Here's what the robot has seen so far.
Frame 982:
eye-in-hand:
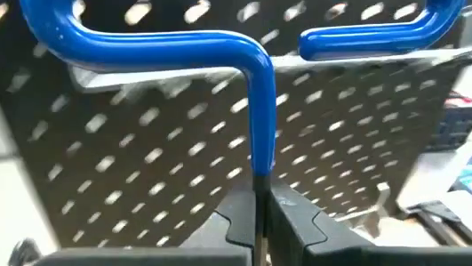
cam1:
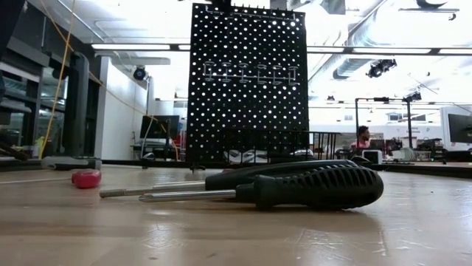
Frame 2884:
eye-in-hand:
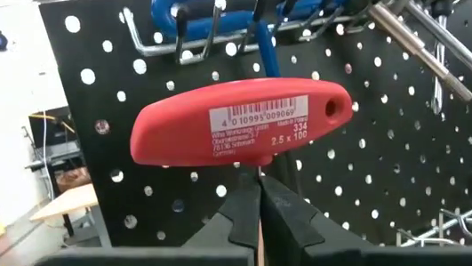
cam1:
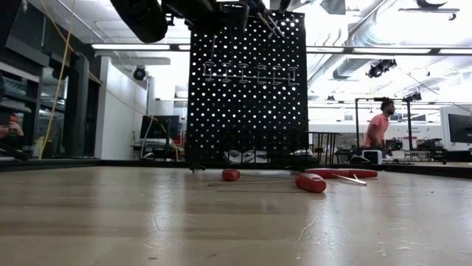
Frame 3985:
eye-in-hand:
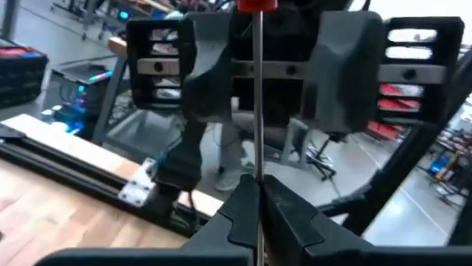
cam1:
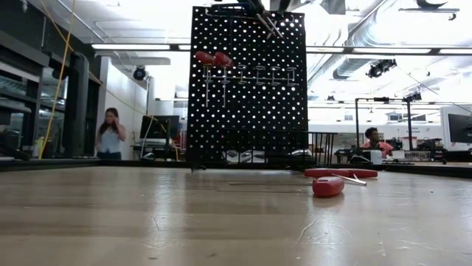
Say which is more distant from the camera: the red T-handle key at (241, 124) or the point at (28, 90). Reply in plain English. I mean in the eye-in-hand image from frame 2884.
The more distant is the point at (28, 90).
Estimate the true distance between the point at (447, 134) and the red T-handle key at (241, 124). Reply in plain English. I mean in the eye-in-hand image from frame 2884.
It comes to 20.4 cm.
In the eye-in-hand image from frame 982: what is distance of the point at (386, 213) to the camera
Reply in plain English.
About 28.9 cm from the camera.
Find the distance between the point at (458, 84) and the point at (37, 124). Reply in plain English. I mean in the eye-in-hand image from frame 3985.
It's about 85.6 cm.
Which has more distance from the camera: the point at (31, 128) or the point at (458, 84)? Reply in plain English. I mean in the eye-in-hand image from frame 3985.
My answer is the point at (31, 128).
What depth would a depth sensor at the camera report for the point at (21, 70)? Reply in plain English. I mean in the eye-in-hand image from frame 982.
The depth is 11.4 cm.
